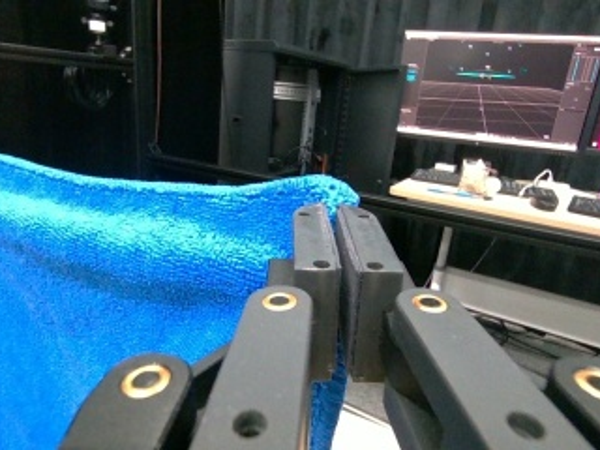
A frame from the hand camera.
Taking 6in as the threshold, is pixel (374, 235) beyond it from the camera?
no
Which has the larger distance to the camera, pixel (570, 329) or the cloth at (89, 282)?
That's pixel (570, 329).
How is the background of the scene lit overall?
Dimly, with many dark areas.
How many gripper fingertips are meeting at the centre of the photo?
Two gripper fingertips are meeting at the centre of the photo.
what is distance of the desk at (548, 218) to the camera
39.4in, roughly.
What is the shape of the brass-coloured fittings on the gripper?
The brass-coloured fittings are ring-shaped.
